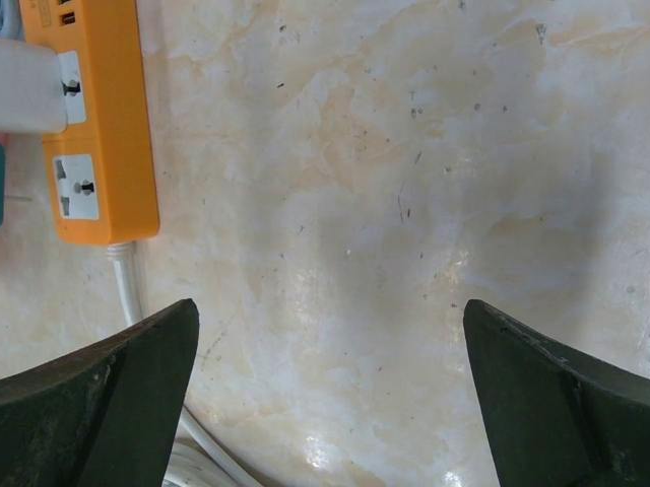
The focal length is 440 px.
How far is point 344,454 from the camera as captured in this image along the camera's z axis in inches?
8.77

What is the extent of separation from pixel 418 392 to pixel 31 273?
11.48 inches

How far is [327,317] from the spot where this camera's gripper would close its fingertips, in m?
0.066

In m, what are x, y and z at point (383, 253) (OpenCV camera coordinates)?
(0.026, 0.004, 0.194)

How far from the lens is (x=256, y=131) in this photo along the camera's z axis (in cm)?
21.4

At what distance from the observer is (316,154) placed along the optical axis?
201mm

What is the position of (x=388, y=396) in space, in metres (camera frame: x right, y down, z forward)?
(0.030, 0.072, 0.205)

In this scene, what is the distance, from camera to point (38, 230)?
314mm

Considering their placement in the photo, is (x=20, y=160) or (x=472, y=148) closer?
(x=472, y=148)

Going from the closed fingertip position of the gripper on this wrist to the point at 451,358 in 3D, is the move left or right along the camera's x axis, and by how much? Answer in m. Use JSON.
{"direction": "right", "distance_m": 0.052}

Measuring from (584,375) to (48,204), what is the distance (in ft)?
1.077

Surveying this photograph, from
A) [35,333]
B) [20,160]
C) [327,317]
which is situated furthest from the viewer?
[35,333]

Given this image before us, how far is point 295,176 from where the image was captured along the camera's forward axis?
208 mm

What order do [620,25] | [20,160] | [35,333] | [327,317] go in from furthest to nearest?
[35,333], [20,160], [327,317], [620,25]

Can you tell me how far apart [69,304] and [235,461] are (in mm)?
160

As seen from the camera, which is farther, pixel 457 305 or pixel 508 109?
pixel 457 305

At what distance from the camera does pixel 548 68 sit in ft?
0.497

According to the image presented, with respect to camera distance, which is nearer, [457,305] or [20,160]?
[457,305]

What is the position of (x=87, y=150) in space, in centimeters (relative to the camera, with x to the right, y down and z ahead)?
(-12.0, -4.7, 22.7)

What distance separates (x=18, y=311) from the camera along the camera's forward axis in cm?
34.6

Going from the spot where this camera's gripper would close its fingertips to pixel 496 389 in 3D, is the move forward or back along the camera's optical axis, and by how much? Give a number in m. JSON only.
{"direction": "back", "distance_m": 0.032}

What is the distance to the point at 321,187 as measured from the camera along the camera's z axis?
0.202 m

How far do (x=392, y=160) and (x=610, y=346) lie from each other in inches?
4.33

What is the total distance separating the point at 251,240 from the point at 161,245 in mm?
65

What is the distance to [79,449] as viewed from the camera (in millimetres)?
81

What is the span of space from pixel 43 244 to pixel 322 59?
0.246m

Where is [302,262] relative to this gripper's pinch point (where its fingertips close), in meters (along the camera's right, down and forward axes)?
(-0.013, -0.012, 0.066)
